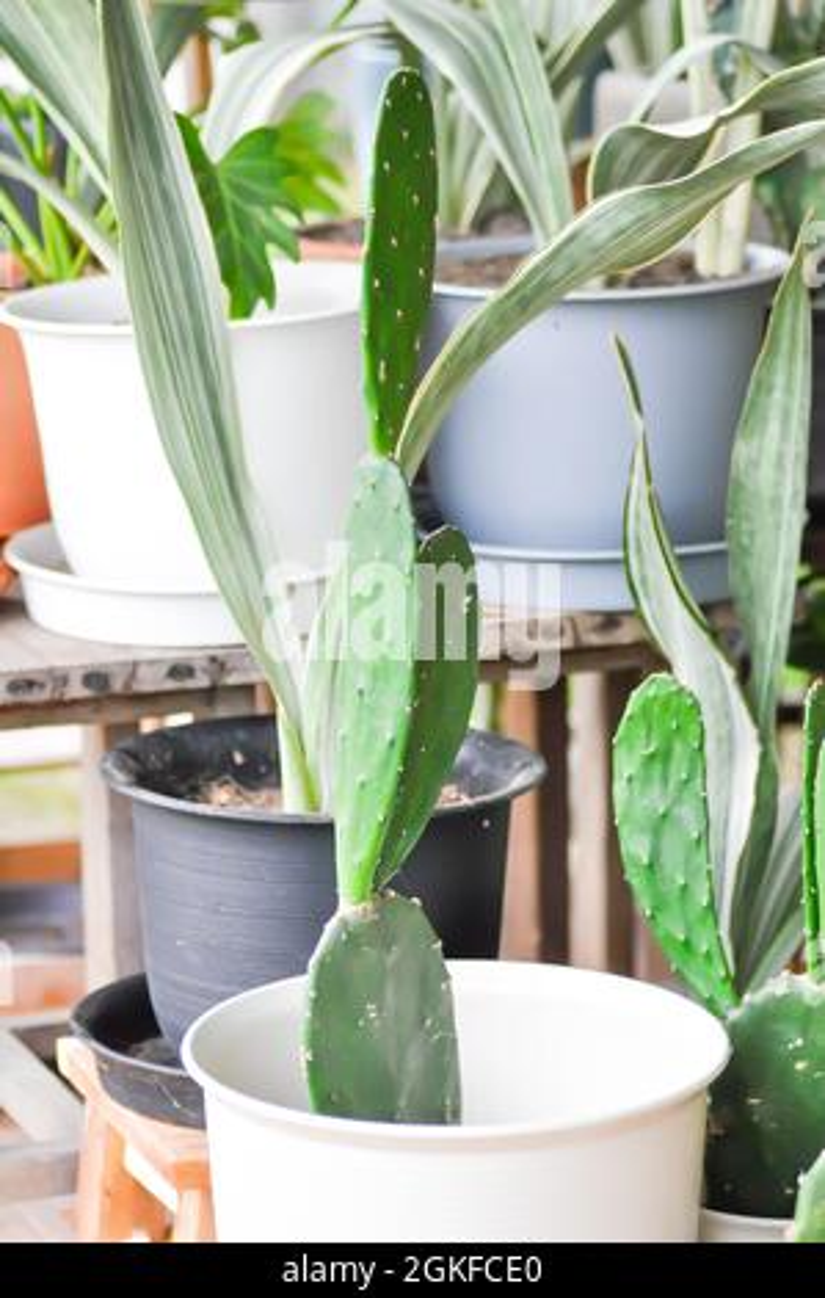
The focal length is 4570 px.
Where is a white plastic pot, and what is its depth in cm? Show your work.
Location: (520, 1139)
Opposite edges: (211, 1139), (702, 1106)
Apparent size = √((702 − 211)² + (1139 − 1106)²) = 492 px
Actual size ≈ 23.9 cm
Depth = focal length × actual size ÷ apparent size = 4570 × 23.9 ÷ 492 = 222.0 cm
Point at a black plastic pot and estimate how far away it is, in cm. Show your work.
Location: (285, 863)
Opposite edges: (142, 879), (506, 840)
Apparent size = √((506 − 142)² + (879 − 840)²) = 366 px
Actual size ≈ 19.8 cm
Depth = focal length × actual size ÷ apparent size = 4570 × 19.8 ÷ 366 = 247.2 cm
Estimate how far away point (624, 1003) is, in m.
2.37
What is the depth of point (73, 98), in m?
2.50
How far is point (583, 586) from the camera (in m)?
2.70
